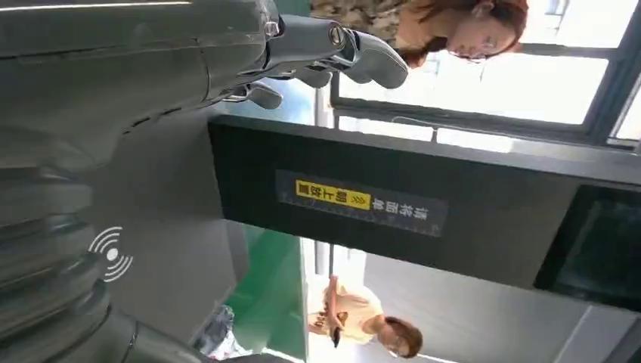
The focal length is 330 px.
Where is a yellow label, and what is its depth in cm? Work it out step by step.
Pixel: (333, 195)
Endpoints: (296, 187), (371, 202)
Apparent size = sqrt((371 - 296)**2 + (202 - 187)**2) = 76 px
True size ~ 9.1 cm
Depth = focal length * true size / apparent size = 330 * 9.1 / 76 = 39.5 cm
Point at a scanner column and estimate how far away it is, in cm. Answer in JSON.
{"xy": [423, 204], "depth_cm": 34.4}
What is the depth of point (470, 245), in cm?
34.5
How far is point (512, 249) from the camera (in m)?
0.330
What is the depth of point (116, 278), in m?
0.299
